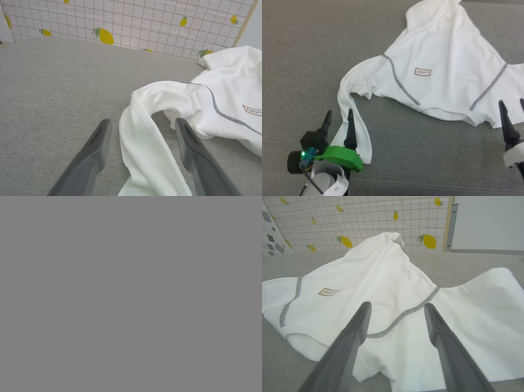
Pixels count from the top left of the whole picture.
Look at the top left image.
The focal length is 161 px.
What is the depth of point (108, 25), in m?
0.822
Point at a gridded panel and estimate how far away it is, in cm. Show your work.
Location: (132, 19)
Opposite edges: (12, 30), (244, 30)
Size in pixels = 244 − 12 = 232 px
Physical size ≈ 123.0 cm
Depth = focal length × physical size / size in pixels = 161 × 123.0 / 232 = 85.4 cm
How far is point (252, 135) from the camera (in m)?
0.178
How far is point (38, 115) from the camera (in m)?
0.189
